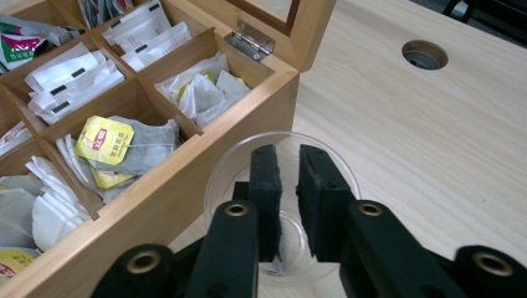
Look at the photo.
I need the width of the yellow-tagged teabag at (107, 134).
(A) 1.8 cm (B) 3.2 cm (C) 5.5 cm
B
What's the distance between the yellow-tagged teabag at (107, 134) and the tea bag at (152, 145)?
(A) 1.4 cm (B) 0.7 cm (C) 6.4 cm (D) 3.0 cm
D
Find the distance between the yellow-tagged teabag at (107, 134) and the camera.
(A) 9.7 cm (B) 5.4 cm (C) 17.4 cm
C
Camera distance of the tea bag at (152, 145)?
(A) 37.6 cm (B) 176.2 cm (C) 17.3 cm (D) 81.4 cm
C
